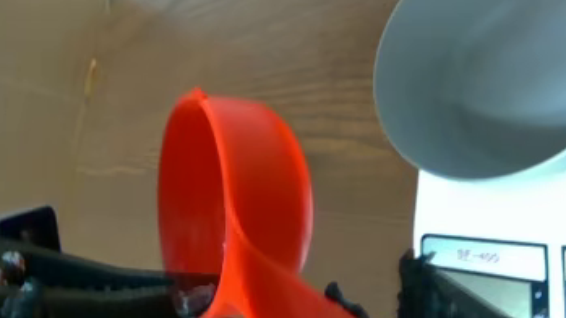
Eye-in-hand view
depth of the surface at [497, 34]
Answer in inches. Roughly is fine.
Roughly 11 in.
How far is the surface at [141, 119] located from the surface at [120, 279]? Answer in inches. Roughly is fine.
Roughly 23 in.
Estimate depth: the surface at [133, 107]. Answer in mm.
Roughly 733 mm.
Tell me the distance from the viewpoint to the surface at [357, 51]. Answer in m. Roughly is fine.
Roughly 0.42 m.
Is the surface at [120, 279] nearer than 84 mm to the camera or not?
No.
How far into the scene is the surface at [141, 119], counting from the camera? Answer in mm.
Roughly 704 mm.
